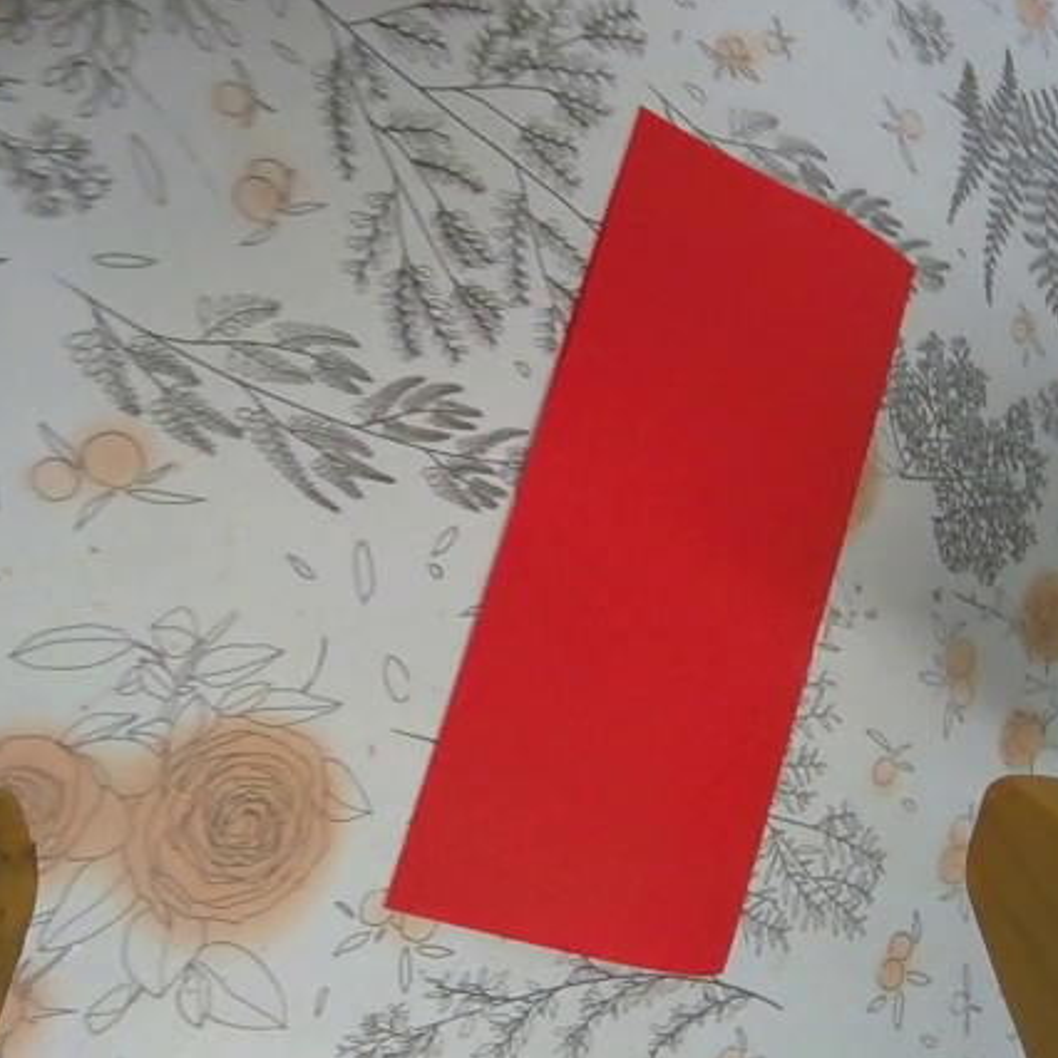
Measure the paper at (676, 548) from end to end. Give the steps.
True size ~ 20.1 cm
Opposite edges: (551, 946), (790, 189)
Size in pixels = sqrt((790 - 551)**2 + (946 - 189)**2) = 794 px
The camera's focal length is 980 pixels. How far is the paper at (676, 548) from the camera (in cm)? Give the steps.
Depth = focal length * true size / size in pixels = 980 * 20.1 / 794 = 24.8 cm
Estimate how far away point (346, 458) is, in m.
0.209
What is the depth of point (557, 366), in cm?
23.1
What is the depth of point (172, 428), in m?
0.194
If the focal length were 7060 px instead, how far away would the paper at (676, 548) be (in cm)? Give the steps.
Depth = focal length * true size / size in pixels = 7060 * 20.1 / 794 = 178.7 cm
